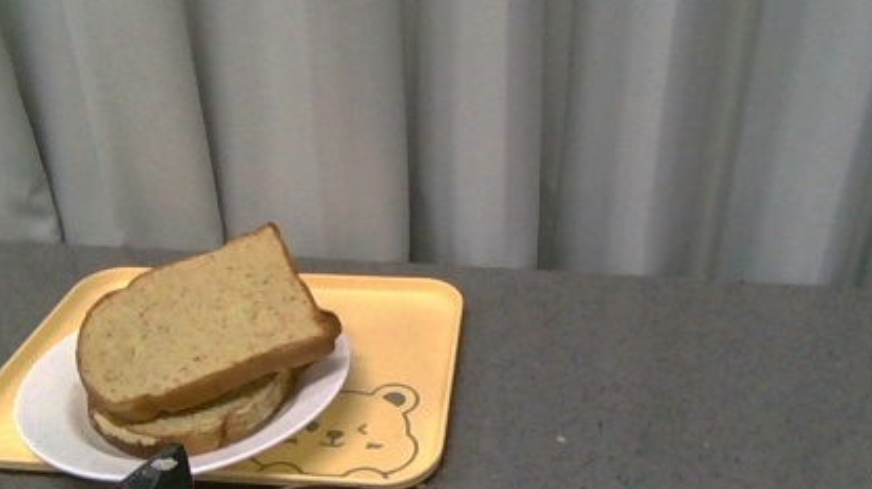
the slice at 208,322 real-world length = 138 mm
